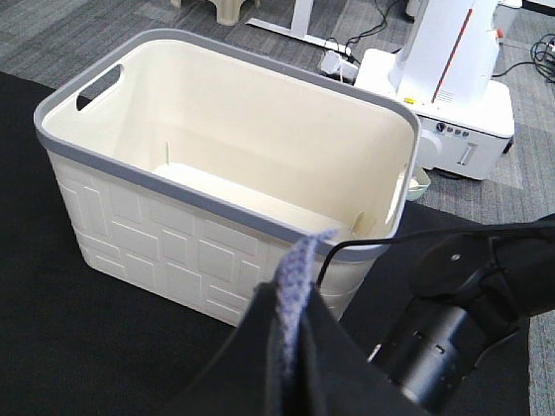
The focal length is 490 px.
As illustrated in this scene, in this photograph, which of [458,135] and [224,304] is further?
[458,135]

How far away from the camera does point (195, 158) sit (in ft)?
2.40

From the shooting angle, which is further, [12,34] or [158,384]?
[12,34]

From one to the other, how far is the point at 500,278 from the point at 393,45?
2.64m

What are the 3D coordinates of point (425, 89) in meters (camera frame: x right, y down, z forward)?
(0.571, -0.457, 1.868)

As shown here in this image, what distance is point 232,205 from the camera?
42.5cm

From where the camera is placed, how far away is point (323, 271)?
1.408 feet

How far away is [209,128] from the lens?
690mm

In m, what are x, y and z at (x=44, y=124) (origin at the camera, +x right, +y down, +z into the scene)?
(-0.225, -0.081, 0.476)

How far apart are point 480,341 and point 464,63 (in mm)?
1626

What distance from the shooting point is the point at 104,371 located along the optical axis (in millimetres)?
516

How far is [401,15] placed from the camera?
119.46 inches

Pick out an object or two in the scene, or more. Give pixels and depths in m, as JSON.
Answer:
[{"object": "towel", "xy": [295, 281], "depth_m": 0.109}]

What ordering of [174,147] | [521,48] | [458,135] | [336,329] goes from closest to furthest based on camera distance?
[336,329] < [174,147] < [458,135] < [521,48]

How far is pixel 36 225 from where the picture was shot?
0.63m

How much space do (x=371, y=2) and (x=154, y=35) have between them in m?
2.83

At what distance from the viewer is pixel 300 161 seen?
26.39 inches

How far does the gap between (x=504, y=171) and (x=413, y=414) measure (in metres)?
2.23
